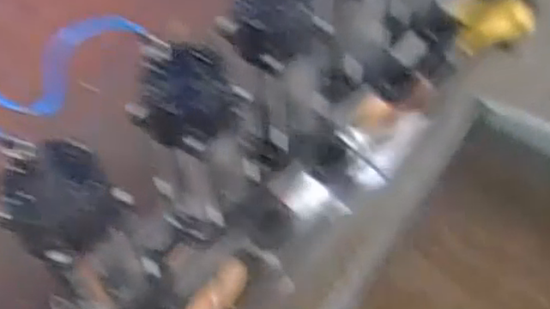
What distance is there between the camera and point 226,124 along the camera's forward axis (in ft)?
2.130

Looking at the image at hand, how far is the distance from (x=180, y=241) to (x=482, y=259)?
38.9cm

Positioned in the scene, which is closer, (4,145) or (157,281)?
(4,145)

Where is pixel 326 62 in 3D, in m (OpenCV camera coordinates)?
(0.062, -0.111, 0.773)

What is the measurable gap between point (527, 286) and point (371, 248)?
0.212 metres

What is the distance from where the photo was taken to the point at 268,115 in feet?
2.440

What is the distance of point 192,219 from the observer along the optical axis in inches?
29.00

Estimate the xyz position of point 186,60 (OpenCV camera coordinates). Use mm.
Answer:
(-83, -88, 600)

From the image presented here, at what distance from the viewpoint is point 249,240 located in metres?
0.744

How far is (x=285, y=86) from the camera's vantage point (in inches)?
28.66

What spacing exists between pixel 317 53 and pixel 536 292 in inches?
15.99

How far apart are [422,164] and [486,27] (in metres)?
1.045

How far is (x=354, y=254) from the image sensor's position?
74.4cm

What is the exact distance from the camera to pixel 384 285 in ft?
2.777

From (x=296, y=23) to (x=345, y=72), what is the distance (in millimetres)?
156

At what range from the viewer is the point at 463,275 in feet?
2.689

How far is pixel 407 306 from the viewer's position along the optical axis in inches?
32.29

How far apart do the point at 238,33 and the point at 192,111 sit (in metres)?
0.137

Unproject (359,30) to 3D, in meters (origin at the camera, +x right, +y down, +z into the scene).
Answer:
(0.104, -0.153, 0.795)

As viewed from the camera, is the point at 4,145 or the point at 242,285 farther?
the point at 242,285
